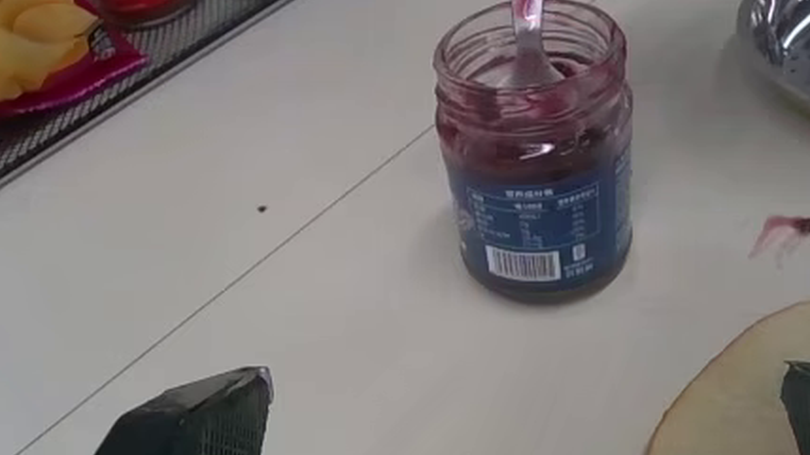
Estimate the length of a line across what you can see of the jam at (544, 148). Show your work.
Real size ~ 5.3 cm
Edges: (443, 152), (630, 146)
Apparent size = sqrt((630 - 443)**2 + (152 - 146)**2) = 187 px
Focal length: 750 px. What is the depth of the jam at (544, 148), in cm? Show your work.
Depth = focal length * real size / apparent size = 750 * 5.3 / 187 = 21.3 cm
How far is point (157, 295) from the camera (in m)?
0.28
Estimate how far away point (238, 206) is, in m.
0.31
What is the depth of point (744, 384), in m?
0.20
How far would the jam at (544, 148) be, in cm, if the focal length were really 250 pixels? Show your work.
Depth = focal length * real size / apparent size = 250 * 5.3 / 187 = 7.1 cm
